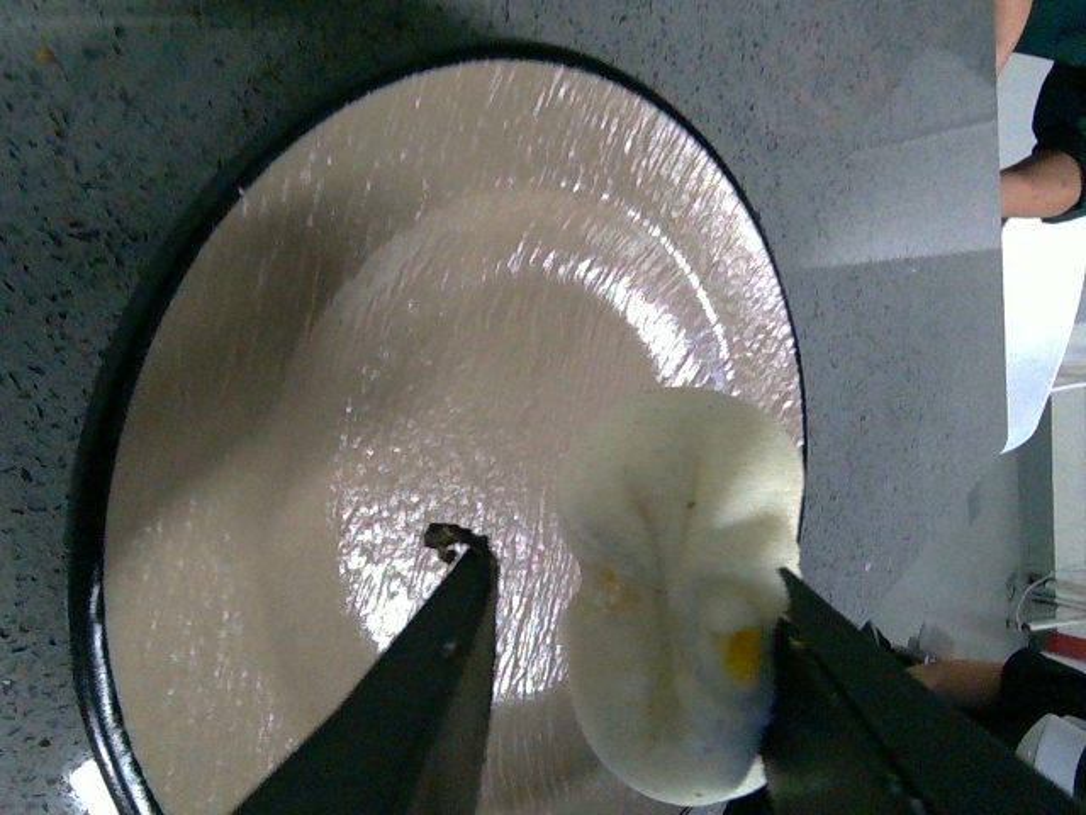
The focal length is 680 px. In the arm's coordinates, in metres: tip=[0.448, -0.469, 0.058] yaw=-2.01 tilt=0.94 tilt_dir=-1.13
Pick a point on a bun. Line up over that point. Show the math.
Bun: at (677, 596)
Where the gripper would land: (601, 560)
Error right in the picture ≈ -0.003 m
Error up in the picture ≈ -0.004 m
Picture right, in the arm's axes = (cos(yaw), sin(yaw)) = (cos(-2.01), sin(-2.01)) = (-0.425, -0.905)
Picture up, in the arm's axes = (-sin(yaw), cos(yaw)) = (0.905, -0.425)
Move = error right × picture right + error up × picture up = -0.003 × (-0.425, -0.905) + (-0.004) × (0.905, -0.425) = (-0.002, 0.004) m
New position = tip + move = (0.448, -0.469) + (-0.002, 0.004) = (0.446, -0.465) m
Length of the move = √((-0.002)² + 0.004²) = 0.004 m
Already lined up (within 0.02 m)? 0.004 < 0.02, so yes
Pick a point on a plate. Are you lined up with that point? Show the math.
Plate: at (340, 425)
Where the gripper would land: (601, 560)
Error right in the picture ≈ -0.011 m
Error up in the picture ≈ 0.025 m
Picture right, in the arm's axes = (cos(yaw), sin(yaw)) = (cos(-2.01), sin(-2.01)) = (-0.425, -0.905)
Picture up, in the arm's axes = (-sin(yaw), cos(yaw)) = (0.905, -0.425)
Move = error right × picture right + error up × picture up = -0.011 × (-0.425, -0.905) + 0.025 × (0.905, -0.425) = (0.027, -0.001) m
New position = tip + move = (0.448, -0.469) + (0.027, -0.001) = (0.475, -0.470) m
Length of the move = √(0.027² + (-0.001)²) = 0.027 m
Lined up (within 0.02 m)? 0.027 ≥ 0.02, so no
